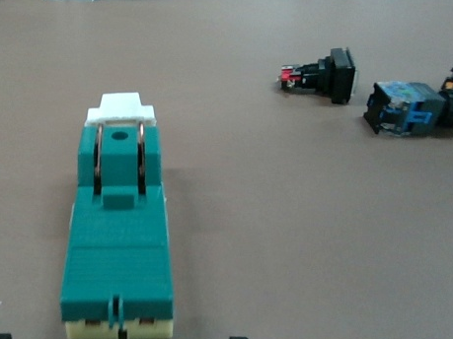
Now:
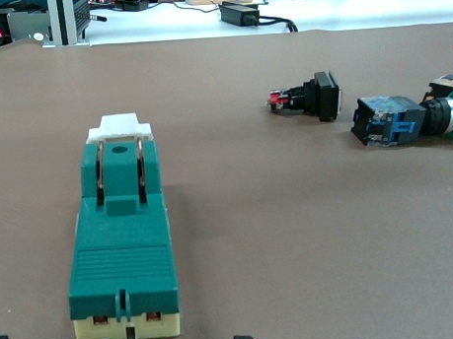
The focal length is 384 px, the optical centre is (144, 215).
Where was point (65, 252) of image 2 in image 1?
[60, 240]
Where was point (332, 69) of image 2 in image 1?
[349, 44]
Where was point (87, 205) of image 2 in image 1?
[83, 195]
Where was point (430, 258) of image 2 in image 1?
[432, 266]
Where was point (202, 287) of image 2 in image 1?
[198, 286]
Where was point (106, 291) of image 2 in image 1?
[99, 296]
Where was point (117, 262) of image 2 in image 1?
[113, 264]
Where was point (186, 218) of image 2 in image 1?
[185, 207]
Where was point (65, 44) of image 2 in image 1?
out of view
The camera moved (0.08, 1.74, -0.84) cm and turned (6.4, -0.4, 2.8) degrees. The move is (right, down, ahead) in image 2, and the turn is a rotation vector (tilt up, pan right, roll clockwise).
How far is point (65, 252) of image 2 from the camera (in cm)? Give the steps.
Match in image 1: (60, 240)
Lens distortion: small
Without the rotation = (60, 240) rotated by (-6.4, 0.4, -2.8) degrees = (64, 288)
Parallax in y = 288 - 252 = 36 px
Pixels from centre = 288 - 215 = 73 px
Depth = (focal length · move down - pixels from centre · move ahead) / parallax = (384 · 1.74 - 73 · (-0.84)) / 36 = (668.16 - (-61.32)) / 36 = 729.48 / 36 = 20.3 cm
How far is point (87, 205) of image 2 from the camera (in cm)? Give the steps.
Match in image 1: (83, 195)
Lens distortion: small
Without the rotation = (83, 195) rotated by (-6.4, 0.4, -2.8) degrees = (86, 241)
Parallax in y = 241 - 205 = 36 px
Pixels from centre = 241 - 215 = 26 px
Depth = (focal length · move down - pixels from centre · move ahead) / parallax = (384 · 1.74 - 26 · (-0.84)) / 36 = (668.16 - (-21.84)) / 36 = 690 / 36 = 19.2 cm
